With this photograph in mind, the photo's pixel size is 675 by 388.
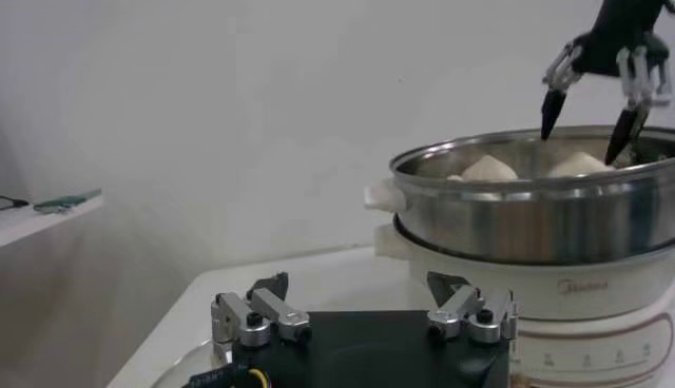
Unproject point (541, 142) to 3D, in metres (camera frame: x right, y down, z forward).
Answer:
(0.280, -0.076, 0.481)

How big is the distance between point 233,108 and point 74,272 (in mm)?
519

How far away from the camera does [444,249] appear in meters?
0.33

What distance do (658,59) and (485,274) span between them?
0.843 ft

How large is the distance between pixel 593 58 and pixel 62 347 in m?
1.14

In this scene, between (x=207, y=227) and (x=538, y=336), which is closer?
(x=538, y=336)

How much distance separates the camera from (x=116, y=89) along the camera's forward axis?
662 mm

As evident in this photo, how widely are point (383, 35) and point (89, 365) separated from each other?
39.28 inches

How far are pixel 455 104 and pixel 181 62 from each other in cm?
52.8

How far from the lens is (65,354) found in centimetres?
81.5

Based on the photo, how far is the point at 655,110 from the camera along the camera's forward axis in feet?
2.23

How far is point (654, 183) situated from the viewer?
0.831 feet

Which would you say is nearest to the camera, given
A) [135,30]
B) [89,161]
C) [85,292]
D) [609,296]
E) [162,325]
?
[609,296]

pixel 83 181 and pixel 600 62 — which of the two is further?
pixel 83 181

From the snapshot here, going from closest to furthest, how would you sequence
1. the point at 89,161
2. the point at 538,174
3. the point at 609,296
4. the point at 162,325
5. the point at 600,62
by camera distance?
the point at 609,296 → the point at 600,62 → the point at 538,174 → the point at 162,325 → the point at 89,161

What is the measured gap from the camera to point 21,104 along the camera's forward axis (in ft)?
2.19

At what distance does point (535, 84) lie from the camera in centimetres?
66.1

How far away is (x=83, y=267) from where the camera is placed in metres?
0.76

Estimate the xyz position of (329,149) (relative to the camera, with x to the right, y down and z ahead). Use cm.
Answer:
(-2.2, -9.6, 69.3)

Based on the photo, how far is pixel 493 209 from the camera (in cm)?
28.2

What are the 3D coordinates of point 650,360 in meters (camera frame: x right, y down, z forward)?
(0.272, 0.143, 0.302)

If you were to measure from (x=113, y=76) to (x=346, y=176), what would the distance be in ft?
1.60

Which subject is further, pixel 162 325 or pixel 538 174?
pixel 162 325
